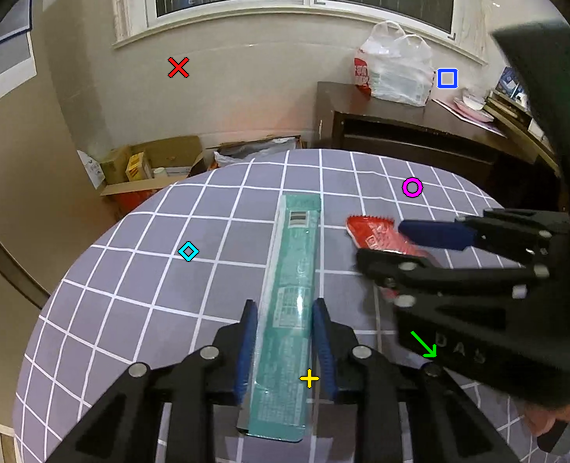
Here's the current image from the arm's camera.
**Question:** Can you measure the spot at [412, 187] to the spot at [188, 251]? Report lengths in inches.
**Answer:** 8.1

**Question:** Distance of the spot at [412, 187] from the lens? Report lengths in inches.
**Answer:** 8.2

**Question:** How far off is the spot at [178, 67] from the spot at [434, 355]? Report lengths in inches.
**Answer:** 42.8

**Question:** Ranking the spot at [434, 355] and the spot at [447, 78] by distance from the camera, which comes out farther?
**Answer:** spot at [447, 78]

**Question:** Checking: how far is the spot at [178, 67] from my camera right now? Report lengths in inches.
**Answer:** 28.8

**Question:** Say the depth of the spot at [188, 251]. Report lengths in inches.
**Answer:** 6.1

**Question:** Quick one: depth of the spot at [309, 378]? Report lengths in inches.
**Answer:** 3.9

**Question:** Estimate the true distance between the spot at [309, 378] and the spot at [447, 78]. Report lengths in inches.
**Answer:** 47.4

